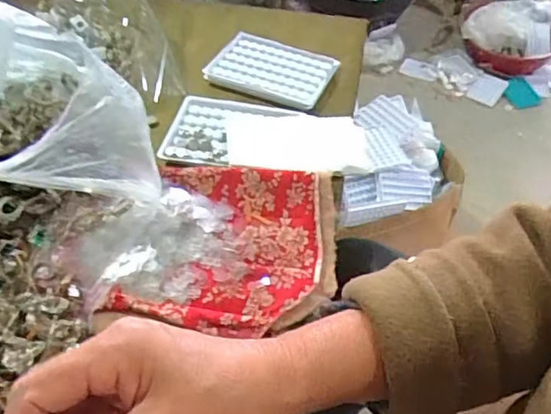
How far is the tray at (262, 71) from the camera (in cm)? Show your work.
Opposite edges: (216, 55), (326, 87)
Physical span ≈ 13.0 cm
Apparent span = √((326 − 216)² + (87 − 55)²) = 115 px
Focal length ≈ 540 px
Distance from the camera = focal length × physical span / apparent span = 540 × 13.0 / 115 = 61.0 cm
